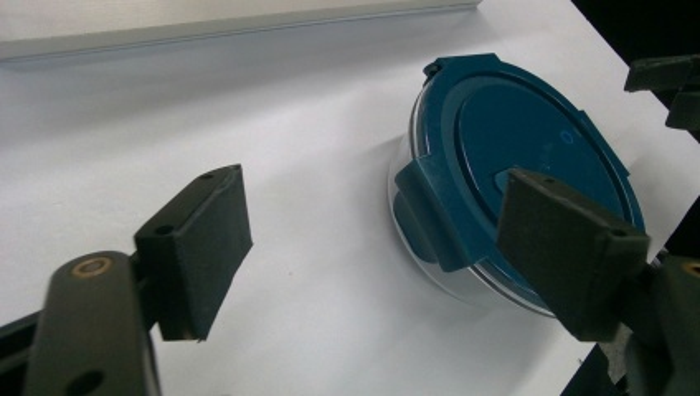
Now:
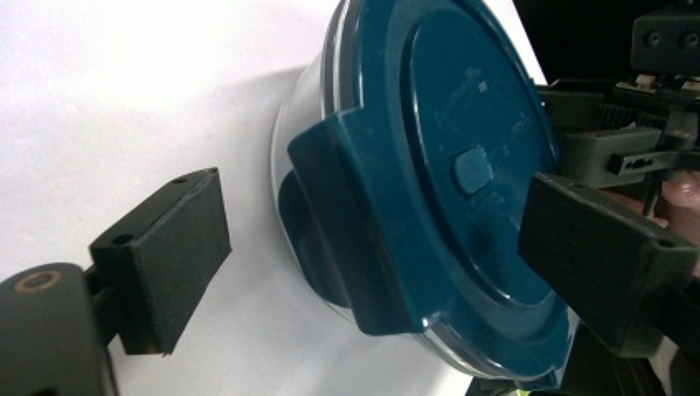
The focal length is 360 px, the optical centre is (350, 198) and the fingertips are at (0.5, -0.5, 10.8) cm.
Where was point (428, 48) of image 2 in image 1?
[472, 115]
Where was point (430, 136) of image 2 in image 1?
[475, 165]
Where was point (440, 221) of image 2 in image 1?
[487, 210]
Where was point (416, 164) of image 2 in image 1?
[467, 180]
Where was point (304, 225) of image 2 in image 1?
[407, 218]
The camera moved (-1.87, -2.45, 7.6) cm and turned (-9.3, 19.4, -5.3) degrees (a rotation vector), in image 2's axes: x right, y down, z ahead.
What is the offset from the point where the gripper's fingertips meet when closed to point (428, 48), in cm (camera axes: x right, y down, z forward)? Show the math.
In image 1: (472, 115)
Lens distortion: small
With the camera's turn undone = (472, 115) rotated by (9.3, -19.4, 5.3) degrees = (358, 63)
Parallax in x = 358 - 428 = -70 px
Pixels from centre = 358 - 350 = 8 px
Depth = (focal length * move right - pixels from centre * move ahead) / parallax = (360 * (-1.87) - 8 * 7.6) / (-70) = (-673.2 - 60.8) / (-70) = -734 / (-70) = 10.5 cm
Right of the camera = (x - centre x) * depth / focal length = (428 - 350) * 10.5 / 360 = 2.3 cm
Down from the camera = (y - centre y) * depth / focal length = (48 - 198) * 10.5 / 360 = -4.4 cm
Offset = (right, down, depth) - fingertips = (2.3, -4.4, 10.5) - (0.5, -0.5, 10.8) = (1.8, -3.9, -0.3) cm
Between the fingers? no
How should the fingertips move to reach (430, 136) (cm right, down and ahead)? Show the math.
In image 1: (475, 165)
Lens distortion: small
With the camera's turn undone = (475, 165) rotated by (9.3, -19.4, 5.3) degrees = (355, 114)
Parallax in x = 355 - 430 = -75 px
Pixels from centre = 355 - 350 = 5 px
Depth = (focal length * move right - pixels from centre * move ahead) / parallax = (360 * (-1.87) - 5 * 7.6) / (-75) = (-673.2 - 38) / (-75) = -711.2 / (-75) = 9.5 cm
Right of the camera = (x - centre x) * depth / focal length = (430 - 350) * 9.5 / 360 = 2.1 cm
Down from the camera = (y - centre y) * depth / focal length = (136 - 198) * 9.5 / 360 = -1.6 cm
Offset = (right, down, depth) - fingertips = (2.1, -1.6, 9.5) - (0.5, -0.5, 10.8) = (1.6, -1.1, -1.3) cm
Between the fingers? maybe
